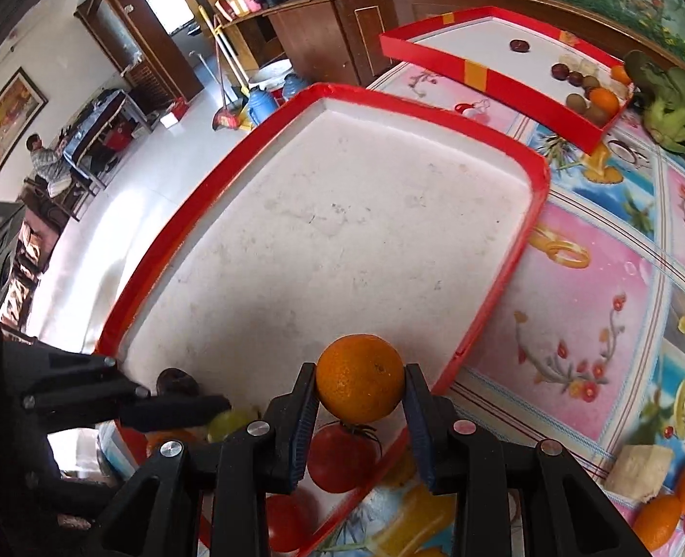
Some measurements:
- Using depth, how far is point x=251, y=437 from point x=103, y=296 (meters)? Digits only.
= 2.19
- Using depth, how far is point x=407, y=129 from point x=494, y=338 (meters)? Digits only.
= 0.16
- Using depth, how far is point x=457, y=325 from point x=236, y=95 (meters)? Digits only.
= 2.40
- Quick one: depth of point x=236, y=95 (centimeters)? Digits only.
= 186
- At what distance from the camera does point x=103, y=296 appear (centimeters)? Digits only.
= 155
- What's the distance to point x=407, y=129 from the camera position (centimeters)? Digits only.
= 21
